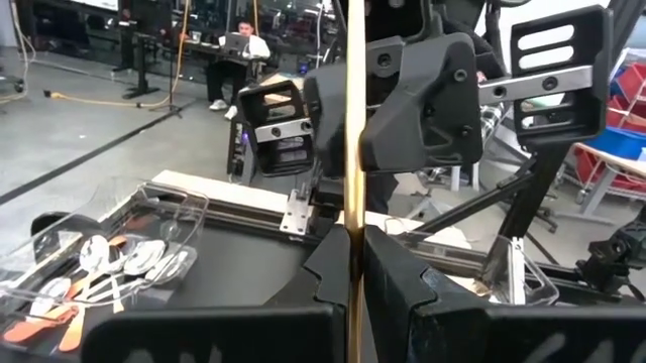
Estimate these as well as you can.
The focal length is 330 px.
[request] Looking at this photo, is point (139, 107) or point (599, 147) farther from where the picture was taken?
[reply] point (139, 107)
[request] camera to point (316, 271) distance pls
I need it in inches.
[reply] around 2.8 inches
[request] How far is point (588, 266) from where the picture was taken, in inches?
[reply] around 27.0 inches
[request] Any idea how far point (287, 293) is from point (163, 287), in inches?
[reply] around 19.1 inches
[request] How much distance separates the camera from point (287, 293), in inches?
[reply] around 2.5 inches
